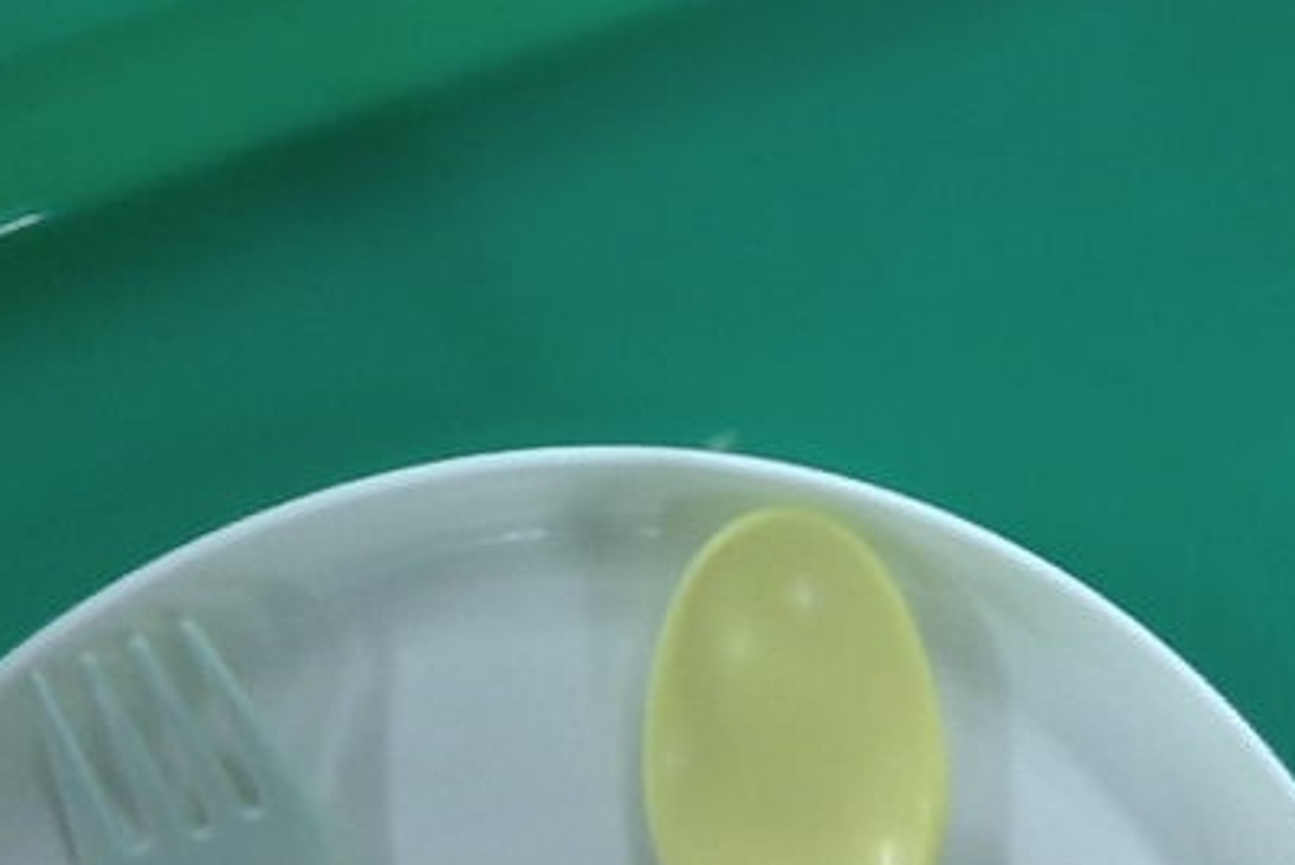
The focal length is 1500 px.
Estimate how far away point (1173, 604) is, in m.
0.188
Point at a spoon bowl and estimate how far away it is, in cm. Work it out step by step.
Position in the image: (794, 753)
Opposite edges: (642, 785), (946, 785)
Apparent span = 946 - 642 = 304 px
Real span ≈ 3.6 cm
Distance from the camera = focal length * real span / apparent span = 1500 * 3.6 / 304 = 17.8 cm
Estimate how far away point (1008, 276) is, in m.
0.187
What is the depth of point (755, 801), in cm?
17.6
